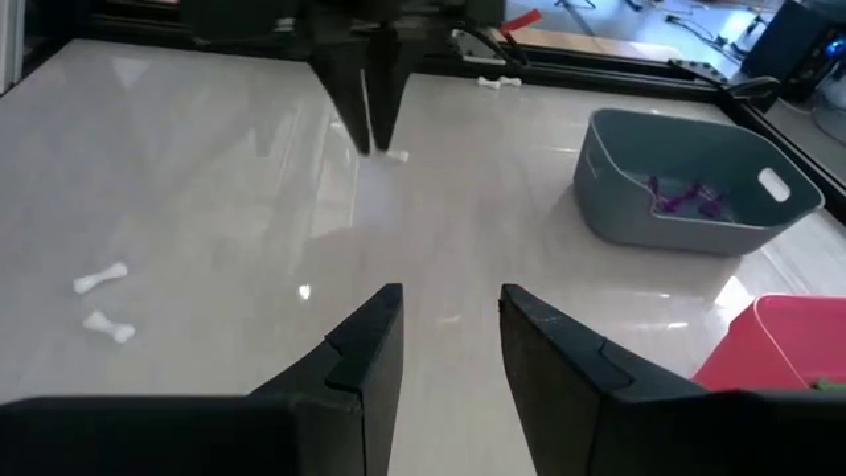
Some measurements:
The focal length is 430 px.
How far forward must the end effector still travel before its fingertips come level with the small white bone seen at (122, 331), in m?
0.092 m
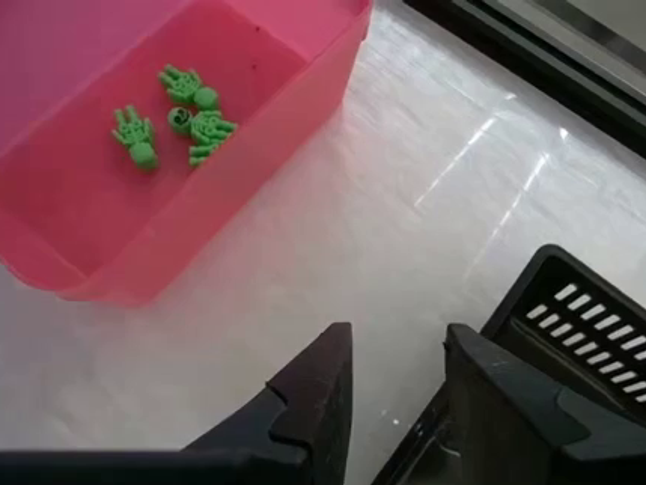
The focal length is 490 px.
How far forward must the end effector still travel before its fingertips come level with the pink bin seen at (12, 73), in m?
0.144 m
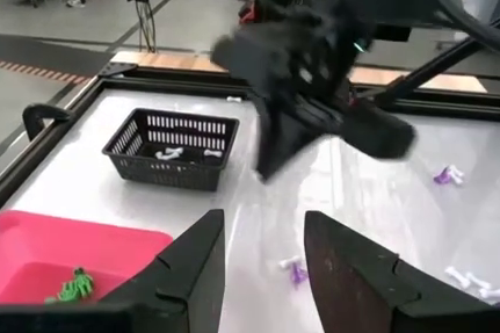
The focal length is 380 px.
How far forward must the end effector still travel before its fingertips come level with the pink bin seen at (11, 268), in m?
0.220 m
